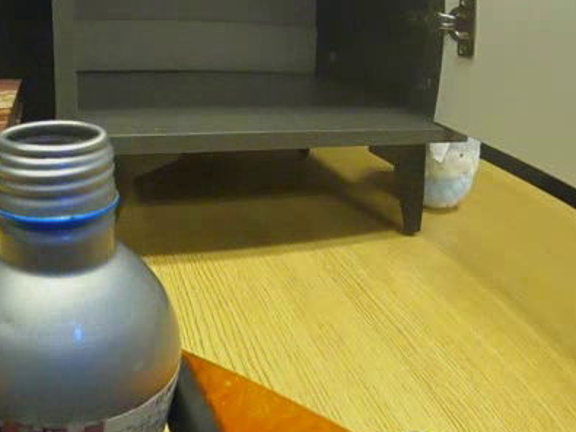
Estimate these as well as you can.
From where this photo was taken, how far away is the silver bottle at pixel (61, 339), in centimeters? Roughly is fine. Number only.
9
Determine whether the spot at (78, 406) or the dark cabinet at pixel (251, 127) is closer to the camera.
spot at (78, 406)
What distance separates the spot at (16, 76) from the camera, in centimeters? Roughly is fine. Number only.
61
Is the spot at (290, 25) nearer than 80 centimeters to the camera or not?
Yes
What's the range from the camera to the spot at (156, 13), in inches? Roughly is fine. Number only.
20
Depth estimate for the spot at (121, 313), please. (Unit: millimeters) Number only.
99
